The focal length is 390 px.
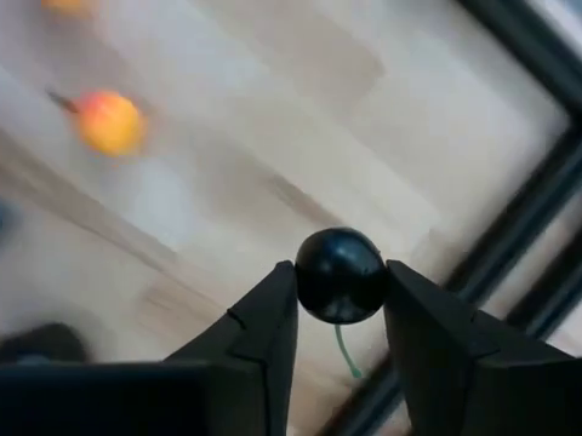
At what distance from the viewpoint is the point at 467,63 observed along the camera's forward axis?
23.1 centimetres

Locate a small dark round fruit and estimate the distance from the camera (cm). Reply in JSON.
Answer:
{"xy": [338, 269], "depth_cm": 9.8}

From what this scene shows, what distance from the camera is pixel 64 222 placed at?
0.231 meters

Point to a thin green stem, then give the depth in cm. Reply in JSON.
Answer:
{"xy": [344, 351], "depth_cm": 26.2}

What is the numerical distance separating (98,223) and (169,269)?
0.048m

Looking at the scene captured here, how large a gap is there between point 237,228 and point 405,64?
0.139 meters

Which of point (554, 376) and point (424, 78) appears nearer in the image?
point (554, 376)

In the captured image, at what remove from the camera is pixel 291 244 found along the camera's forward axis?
24.5 cm

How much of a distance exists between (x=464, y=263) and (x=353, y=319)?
0.180 meters

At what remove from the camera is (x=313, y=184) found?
0.238 metres

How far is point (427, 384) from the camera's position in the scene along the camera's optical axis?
0.247 feet

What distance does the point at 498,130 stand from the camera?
0.789 feet

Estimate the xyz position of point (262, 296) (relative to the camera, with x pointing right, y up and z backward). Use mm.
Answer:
(-6, -16, -83)

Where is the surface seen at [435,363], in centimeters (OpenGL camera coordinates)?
(2.7, -2.7, -7.1)

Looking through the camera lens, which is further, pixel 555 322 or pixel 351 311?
pixel 555 322

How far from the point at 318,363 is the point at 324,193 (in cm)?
11.5

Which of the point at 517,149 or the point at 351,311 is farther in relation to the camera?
the point at 517,149

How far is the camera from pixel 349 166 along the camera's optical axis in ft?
0.781

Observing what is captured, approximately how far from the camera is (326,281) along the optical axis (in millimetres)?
99
